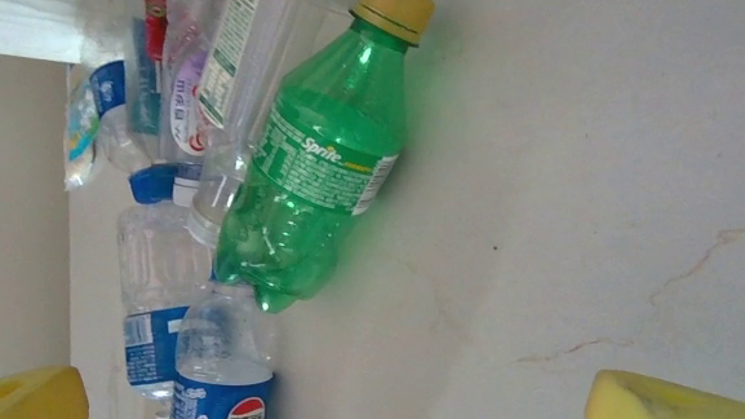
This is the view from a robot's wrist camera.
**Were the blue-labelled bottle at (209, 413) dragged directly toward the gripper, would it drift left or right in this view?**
Right

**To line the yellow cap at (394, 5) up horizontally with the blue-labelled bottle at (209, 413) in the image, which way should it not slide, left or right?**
Right

